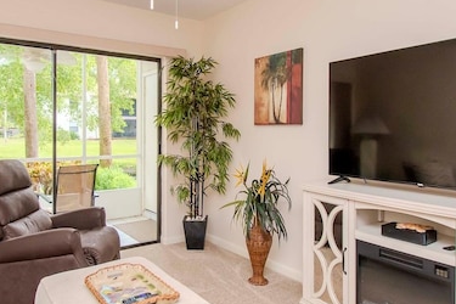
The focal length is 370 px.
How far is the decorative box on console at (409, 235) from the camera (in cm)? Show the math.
Opposite edges: (381, 226), (437, 238)
Physical size ≈ 30.9 cm
Size in pixels = √((437 − 381)² + (238 − 226)²) = 57 px
Distance = focal length × physical size ÷ size in pixels = 370 × 30.9 ÷ 57 = 200.6 cm
